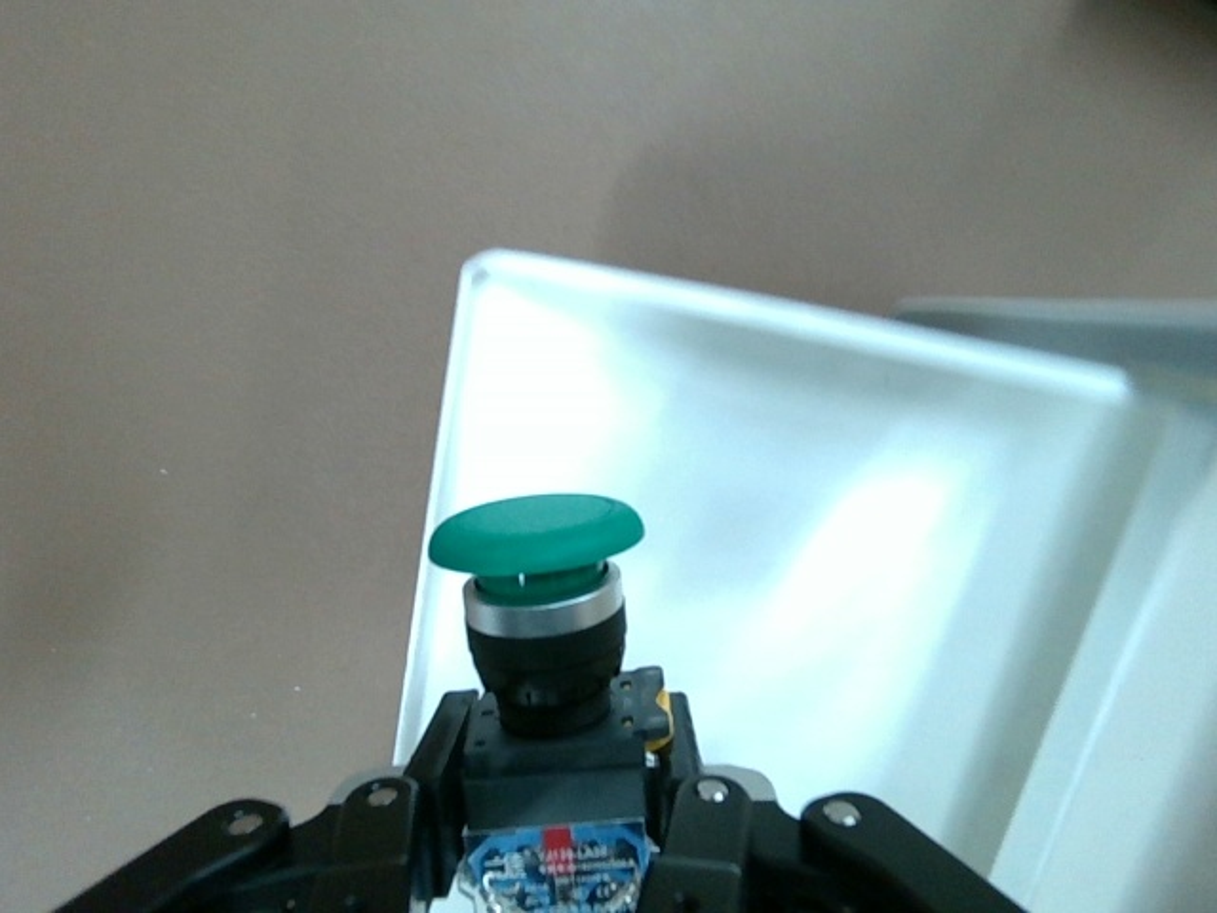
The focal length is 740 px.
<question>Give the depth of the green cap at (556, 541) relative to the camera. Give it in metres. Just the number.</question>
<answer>0.123</answer>
